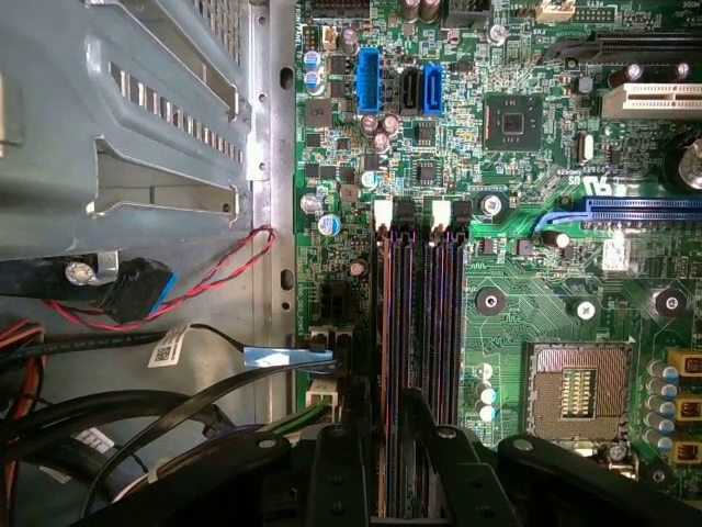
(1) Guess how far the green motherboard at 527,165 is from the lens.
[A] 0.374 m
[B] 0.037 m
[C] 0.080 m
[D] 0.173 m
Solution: D
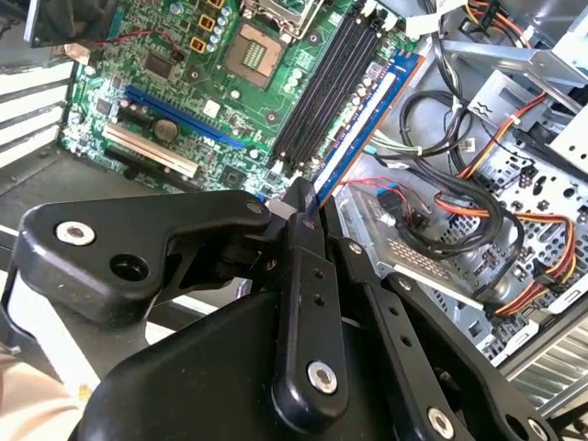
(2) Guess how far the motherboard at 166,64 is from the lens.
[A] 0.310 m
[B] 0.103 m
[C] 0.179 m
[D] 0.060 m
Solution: A
